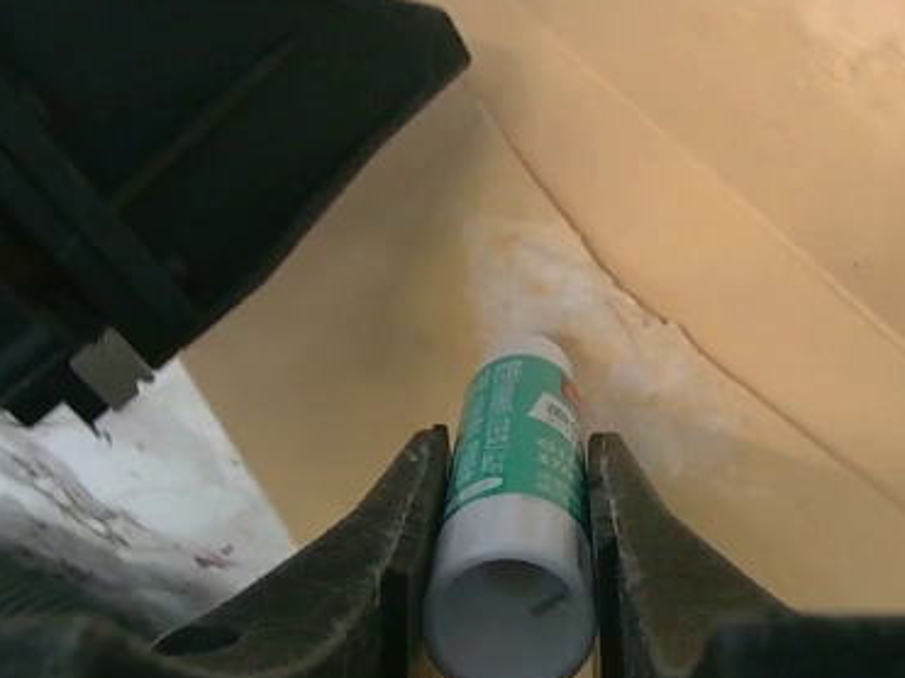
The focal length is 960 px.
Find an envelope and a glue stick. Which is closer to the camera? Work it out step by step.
Envelope: at (879, 179), depth ≈ 21.5 cm
Glue stick: at (513, 535), depth ≈ 10.9 cm
Depths: 10.9 < 21.5
Closer: glue stick
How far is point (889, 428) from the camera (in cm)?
22.0
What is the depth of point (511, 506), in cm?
11.5
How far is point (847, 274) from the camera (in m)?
0.219
